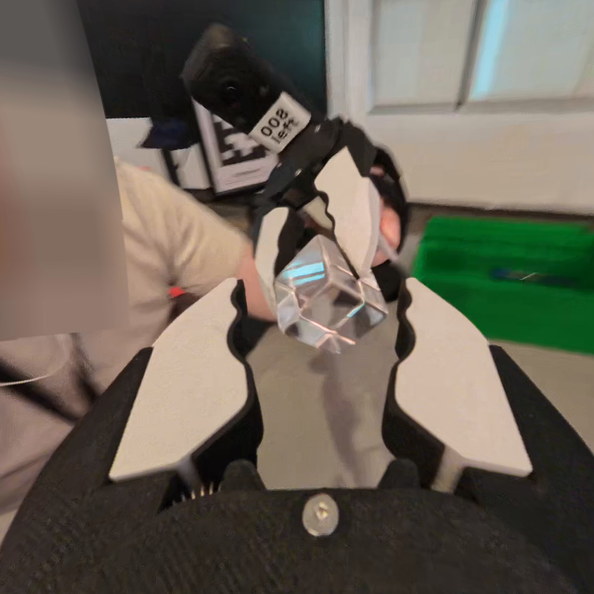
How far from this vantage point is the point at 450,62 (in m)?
2.197

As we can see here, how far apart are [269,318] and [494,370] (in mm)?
461

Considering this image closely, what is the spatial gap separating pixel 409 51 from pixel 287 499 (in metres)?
3.013

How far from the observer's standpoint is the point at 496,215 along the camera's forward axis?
2.490 m

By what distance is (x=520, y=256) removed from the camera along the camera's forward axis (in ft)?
1.744

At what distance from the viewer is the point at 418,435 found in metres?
0.065

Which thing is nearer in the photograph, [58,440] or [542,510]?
[542,510]

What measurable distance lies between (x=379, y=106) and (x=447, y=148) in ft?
2.189

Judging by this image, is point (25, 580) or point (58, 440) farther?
point (58, 440)

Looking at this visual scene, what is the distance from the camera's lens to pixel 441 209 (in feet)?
8.790

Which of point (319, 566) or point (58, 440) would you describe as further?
point (58, 440)

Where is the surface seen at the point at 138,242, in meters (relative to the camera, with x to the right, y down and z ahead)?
(-0.194, -0.067, 0.411)

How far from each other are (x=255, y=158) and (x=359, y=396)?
0.792 m

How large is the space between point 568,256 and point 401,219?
49.0 centimetres

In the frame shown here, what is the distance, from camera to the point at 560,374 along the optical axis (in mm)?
383

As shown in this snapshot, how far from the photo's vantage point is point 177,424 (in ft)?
0.235

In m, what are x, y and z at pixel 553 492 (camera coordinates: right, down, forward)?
(0.046, 0.035, 0.052)

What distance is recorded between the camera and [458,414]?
67 millimetres

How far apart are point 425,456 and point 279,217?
0.173 meters

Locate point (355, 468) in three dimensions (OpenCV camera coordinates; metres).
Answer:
(0.063, 0.180, 0.326)

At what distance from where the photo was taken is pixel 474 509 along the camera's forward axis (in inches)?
1.91
